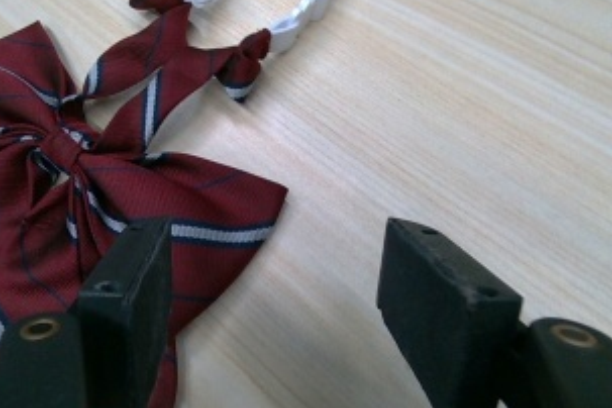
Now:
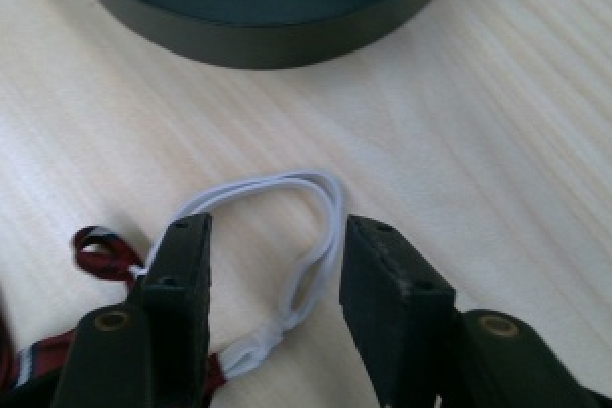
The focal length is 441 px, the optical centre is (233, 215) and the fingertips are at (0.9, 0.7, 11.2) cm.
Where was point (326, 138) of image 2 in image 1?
out of view
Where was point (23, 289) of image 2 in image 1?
[85, 52]
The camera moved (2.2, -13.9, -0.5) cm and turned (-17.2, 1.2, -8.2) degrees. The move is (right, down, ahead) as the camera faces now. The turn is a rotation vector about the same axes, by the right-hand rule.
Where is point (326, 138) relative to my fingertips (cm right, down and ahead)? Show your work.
Same point in image 1: out of view, so can't triangulate
Estimated depth ≈ 13.9 cm
Right of the camera = (x - centre x) · depth / focal length = (326 - 233) · 13.9 / 441 = 2.9 cm
Down from the camera = (y - centre y) · depth / focal length = (138 - 215) · 13.9 / 441 = -2.4 cm
Offset = (right, down, depth) - fingertips = (2.9, -2.4, 13.9) - (0.9, 0.7, 11.2) = (2.0, -3.1, 2.7) cm
If I closed now, would that point be between the fingertips? no
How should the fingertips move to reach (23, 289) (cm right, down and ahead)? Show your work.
Same point in image 1: (85, 52)
Lens distortion: small
Corrected for the turn = (85, 52) rotated by (17.2, -1.2, 8.2) degrees = (86, -151)
Parallax in y = -151 - 289 = -440 px
Pixels from centre = -151 - 215 = -366 px
Depth = (focal length · move down - pixels from centre · move ahead) / parallax = (441 · (-13.9) - (-366) · (-0.5)) / (-440) = (-6129.9 - 183) / (-440) = -6312.9 / (-440) = 14.3 cm
Right of the camera = (x - centre x) · depth / focal length = (23 - 233) · 14.3 / 441 = -6.8 cm
Down from the camera = (y - centre y) · depth / focal length = (289 - 215) · 14.3 / 441 = 2.4 cm
Offset = (right, down, depth) - fingertips = (-6.8, 2.4, 14.3) - (0.9, 0.7, 11.2) = (-7.7, 1.7, 3.1) cm
If I closed now, would that point be between the fingertips? no
